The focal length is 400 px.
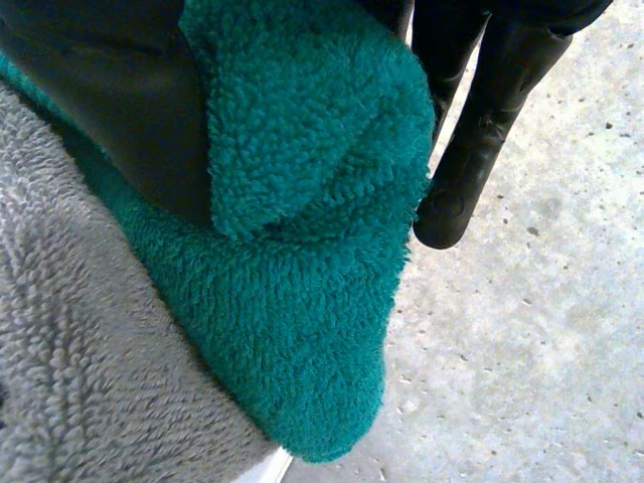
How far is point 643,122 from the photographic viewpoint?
436mm

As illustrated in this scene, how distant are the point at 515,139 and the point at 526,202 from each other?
0.248 feet

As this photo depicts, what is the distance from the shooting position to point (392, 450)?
477 mm

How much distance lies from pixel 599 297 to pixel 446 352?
7.05 inches

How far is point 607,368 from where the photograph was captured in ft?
1.425

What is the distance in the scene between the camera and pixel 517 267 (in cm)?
45.7

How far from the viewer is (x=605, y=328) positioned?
436mm

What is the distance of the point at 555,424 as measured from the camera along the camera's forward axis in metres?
0.442

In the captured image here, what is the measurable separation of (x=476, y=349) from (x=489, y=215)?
158 millimetres

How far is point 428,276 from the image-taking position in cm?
47.7

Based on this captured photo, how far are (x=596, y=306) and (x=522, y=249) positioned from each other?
99 millimetres

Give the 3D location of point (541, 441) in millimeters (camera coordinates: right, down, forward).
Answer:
(253, 230, 444)

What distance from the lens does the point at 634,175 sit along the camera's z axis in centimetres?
43.6

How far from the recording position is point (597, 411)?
1.425 ft

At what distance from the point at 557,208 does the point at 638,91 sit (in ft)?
0.509

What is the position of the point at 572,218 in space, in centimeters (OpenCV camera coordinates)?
(28.9, -2.2, 44.7)

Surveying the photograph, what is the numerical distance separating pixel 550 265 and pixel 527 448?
0.210 metres

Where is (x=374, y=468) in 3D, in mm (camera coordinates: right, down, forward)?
(69, 281, 480)
